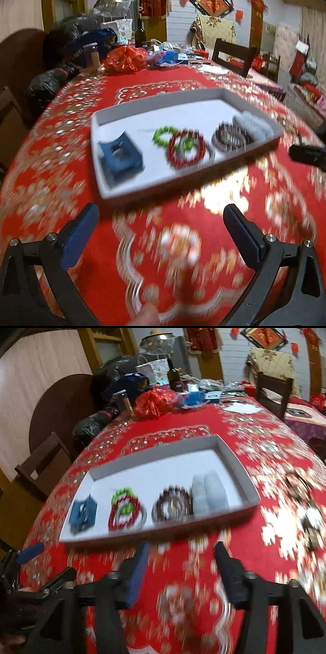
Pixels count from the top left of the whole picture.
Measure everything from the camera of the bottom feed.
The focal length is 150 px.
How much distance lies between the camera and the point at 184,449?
349mm

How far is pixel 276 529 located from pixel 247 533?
0.04 metres

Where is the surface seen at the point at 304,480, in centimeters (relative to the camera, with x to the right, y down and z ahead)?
(26.6, -3.0, 20.2)

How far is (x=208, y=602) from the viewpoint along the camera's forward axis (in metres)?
0.14

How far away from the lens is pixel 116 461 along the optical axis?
0.37 metres

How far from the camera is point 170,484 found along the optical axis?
11.40 inches

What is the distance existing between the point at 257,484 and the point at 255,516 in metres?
0.07

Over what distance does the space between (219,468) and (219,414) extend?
358 mm

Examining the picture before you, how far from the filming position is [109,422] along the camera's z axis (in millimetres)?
1007

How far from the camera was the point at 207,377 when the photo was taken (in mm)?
2011

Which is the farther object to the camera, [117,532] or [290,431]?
[290,431]

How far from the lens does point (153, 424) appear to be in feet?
1.94

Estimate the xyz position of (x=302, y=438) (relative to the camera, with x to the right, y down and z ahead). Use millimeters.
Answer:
(1502, -643, 1117)

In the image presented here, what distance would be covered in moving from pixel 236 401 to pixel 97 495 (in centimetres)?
74.0

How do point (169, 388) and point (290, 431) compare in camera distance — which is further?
point (169, 388)

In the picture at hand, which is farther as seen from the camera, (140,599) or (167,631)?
(140,599)

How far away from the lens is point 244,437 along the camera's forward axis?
1.152 ft

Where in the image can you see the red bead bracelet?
(125, 516)
